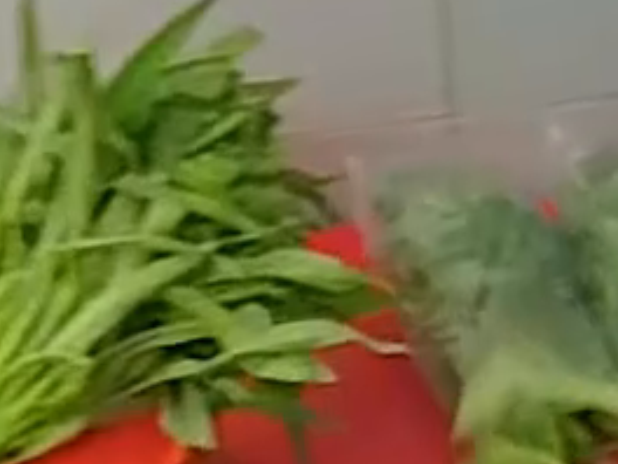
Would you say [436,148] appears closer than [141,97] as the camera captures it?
No

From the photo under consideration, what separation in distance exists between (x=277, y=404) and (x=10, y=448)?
12.5cm

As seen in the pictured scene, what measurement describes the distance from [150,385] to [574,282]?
0.978 ft

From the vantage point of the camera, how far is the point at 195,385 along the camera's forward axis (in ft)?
2.113

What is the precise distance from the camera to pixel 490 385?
1.360 feet

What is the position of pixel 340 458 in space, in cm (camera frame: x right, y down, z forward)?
(1.6, 11.4, 75.3)

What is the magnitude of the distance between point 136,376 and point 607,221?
11.88 inches

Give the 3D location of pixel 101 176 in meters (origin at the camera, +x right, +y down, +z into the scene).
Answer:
(-0.091, -0.024, 0.651)

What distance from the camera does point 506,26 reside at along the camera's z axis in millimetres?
961

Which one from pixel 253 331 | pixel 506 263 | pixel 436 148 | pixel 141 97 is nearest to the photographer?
pixel 253 331

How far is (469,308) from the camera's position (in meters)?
0.812

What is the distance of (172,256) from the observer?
24.77 inches

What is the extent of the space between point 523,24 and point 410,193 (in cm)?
15.8

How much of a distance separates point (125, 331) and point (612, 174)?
33.6 centimetres

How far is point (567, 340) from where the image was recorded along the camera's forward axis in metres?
0.788

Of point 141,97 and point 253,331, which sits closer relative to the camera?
point 253,331

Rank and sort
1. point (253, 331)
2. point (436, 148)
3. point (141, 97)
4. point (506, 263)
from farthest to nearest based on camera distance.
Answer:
point (436, 148)
point (506, 263)
point (141, 97)
point (253, 331)

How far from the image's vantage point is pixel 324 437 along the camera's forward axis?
752 mm

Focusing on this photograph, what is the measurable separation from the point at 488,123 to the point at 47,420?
1.497 ft

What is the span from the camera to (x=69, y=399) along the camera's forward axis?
24.10 inches

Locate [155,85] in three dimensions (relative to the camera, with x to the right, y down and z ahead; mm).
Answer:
(-72, -69, 694)

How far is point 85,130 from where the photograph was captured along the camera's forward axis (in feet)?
2.073
